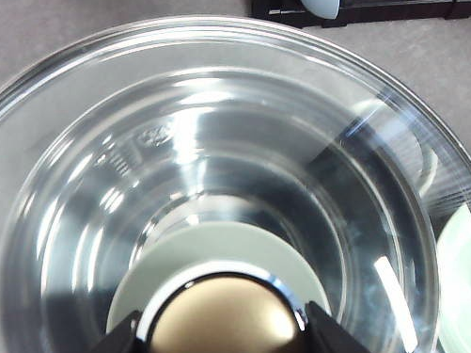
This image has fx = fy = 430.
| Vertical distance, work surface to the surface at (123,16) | 0 mm |
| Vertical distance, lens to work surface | 377 mm |
